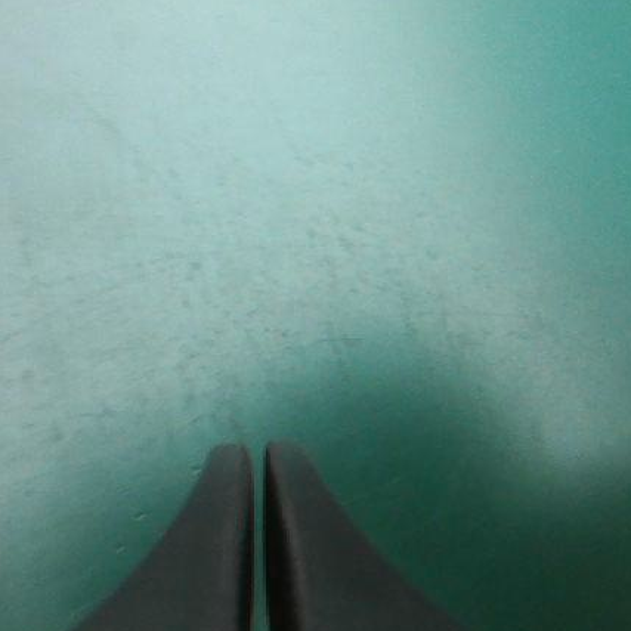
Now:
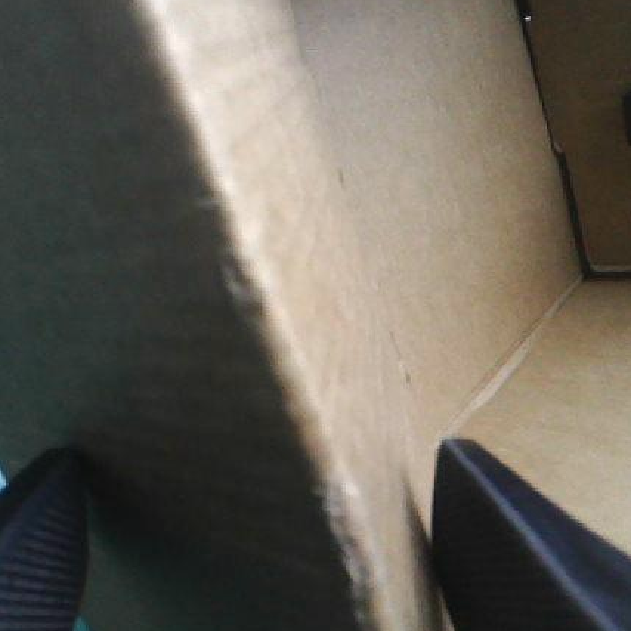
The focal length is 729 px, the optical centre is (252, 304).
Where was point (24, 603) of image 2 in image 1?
on the gripper
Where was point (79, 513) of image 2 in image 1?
on the gripper
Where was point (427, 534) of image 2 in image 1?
on the gripper
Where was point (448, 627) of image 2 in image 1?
on the gripper
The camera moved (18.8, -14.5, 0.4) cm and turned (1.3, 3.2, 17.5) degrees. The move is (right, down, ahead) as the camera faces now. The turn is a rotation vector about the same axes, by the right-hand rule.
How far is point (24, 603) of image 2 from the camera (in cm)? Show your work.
Match in image 1: it moves with the camera, so can't triangulate
Estimated depth ≈ 9.2 cm
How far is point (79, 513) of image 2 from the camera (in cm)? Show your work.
Match in image 1: it moves with the camera, so can't triangulate
Estimated depth ≈ 11.2 cm
